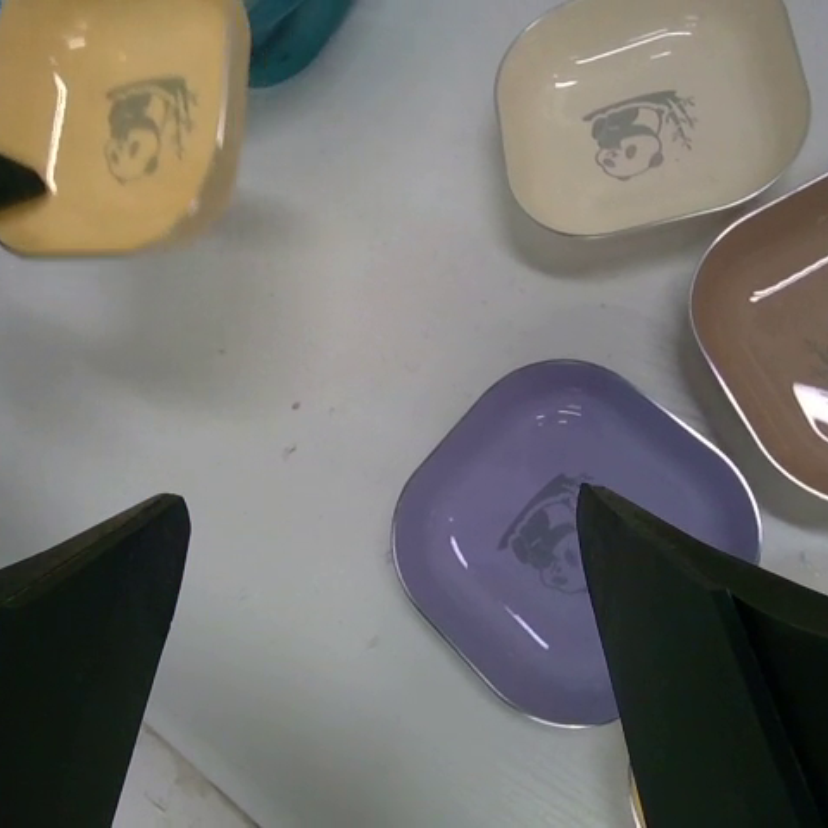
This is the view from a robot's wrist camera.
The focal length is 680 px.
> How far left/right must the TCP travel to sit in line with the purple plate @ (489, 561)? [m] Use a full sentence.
To be in line with the purple plate @ (489, 561), the fingertips should slide 0.048 m right.
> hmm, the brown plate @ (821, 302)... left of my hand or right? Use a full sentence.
In the photo, the brown plate @ (821, 302) is found to the right of the gripper.
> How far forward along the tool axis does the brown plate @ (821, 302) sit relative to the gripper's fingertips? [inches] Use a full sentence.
Measured along the approach axis, the fingertips are short of the brown plate @ (821, 302) by 6.3 in.
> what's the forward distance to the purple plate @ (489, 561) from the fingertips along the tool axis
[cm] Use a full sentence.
Measured along the approach axis, the fingertips are short of the purple plate @ (489, 561) by 8.4 cm.
